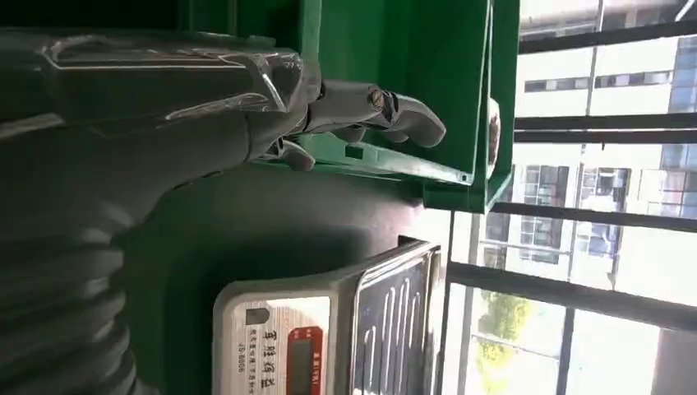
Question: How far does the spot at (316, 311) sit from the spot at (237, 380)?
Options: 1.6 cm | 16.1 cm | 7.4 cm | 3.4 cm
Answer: 7.4 cm

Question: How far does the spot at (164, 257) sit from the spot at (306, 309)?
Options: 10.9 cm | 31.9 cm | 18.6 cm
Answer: 10.9 cm

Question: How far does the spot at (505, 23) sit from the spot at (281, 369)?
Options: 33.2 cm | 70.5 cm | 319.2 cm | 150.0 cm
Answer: 70.5 cm

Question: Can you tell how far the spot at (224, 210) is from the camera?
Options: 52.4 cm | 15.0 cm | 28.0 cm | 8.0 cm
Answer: 28.0 cm

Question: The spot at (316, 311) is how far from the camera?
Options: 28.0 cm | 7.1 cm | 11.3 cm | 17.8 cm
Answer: 28.0 cm

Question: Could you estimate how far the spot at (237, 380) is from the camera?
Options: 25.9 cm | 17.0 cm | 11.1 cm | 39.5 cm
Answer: 25.9 cm

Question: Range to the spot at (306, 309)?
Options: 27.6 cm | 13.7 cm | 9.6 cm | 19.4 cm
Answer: 27.6 cm

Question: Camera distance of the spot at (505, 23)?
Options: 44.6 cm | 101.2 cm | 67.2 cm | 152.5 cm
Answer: 67.2 cm

